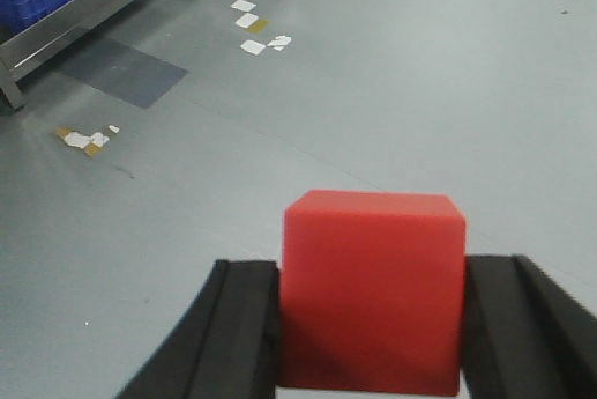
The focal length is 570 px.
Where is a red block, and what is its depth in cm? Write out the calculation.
Position in the image: (373, 276)
Edge pixels: (280, 287), (462, 296)
Apparent size = √((462 - 280)² + (296 - 287)²) = 182 px
Physical size ≈ 4.1 cm
Depth = focal length × physical size / apparent size = 570 × 4.1 / 182 = 12.8 cm
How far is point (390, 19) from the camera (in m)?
1.789
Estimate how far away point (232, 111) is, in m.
1.515
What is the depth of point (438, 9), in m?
1.819
